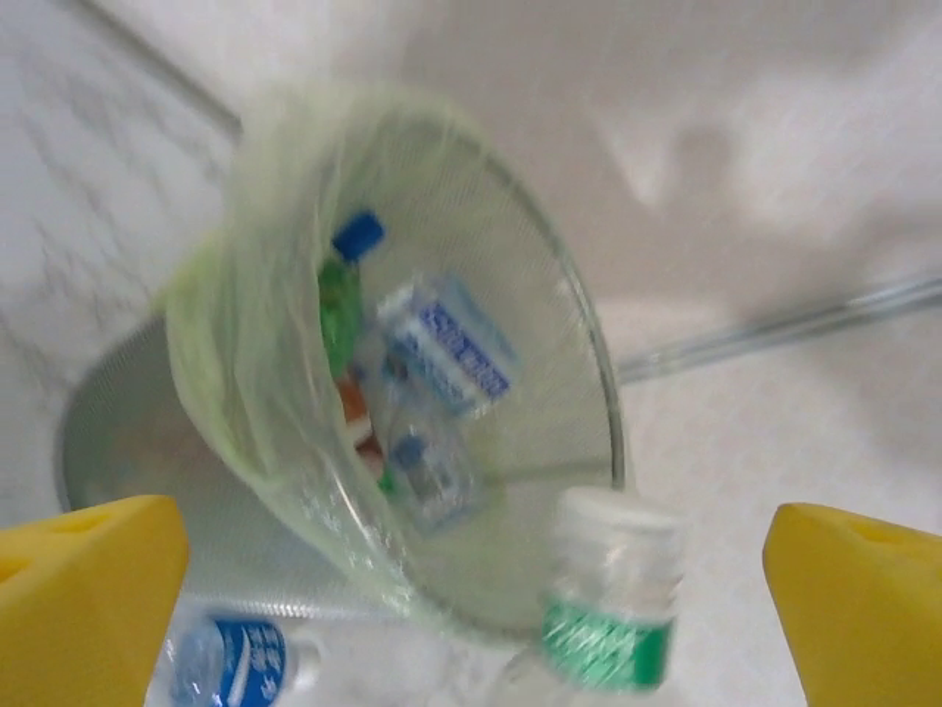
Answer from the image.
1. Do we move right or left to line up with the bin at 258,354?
From what I can see, left.
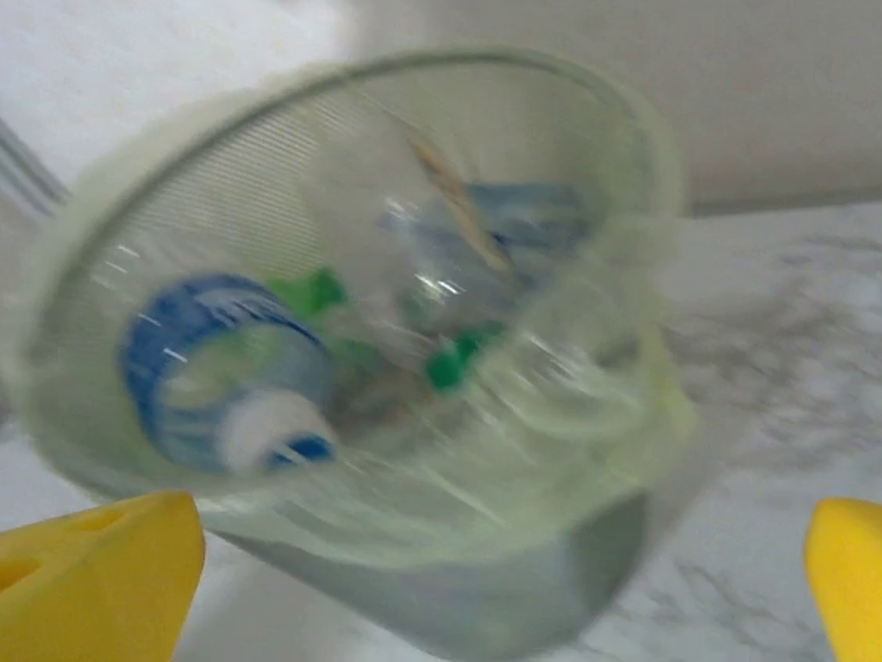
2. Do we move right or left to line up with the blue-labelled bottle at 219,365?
From what I can see, left.
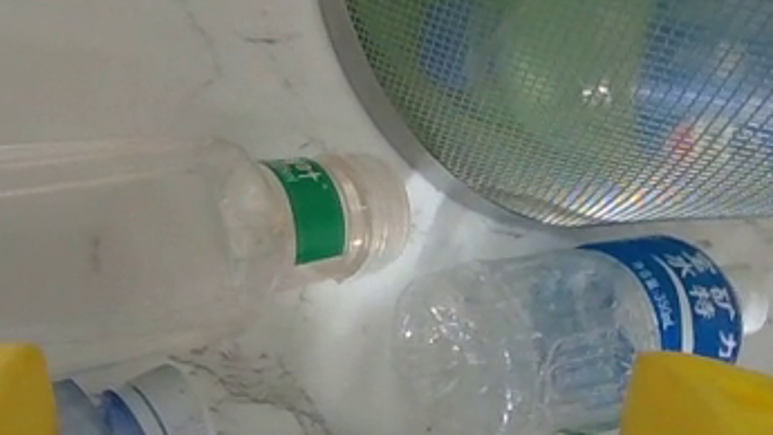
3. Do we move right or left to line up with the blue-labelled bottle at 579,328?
From what I can see, right.
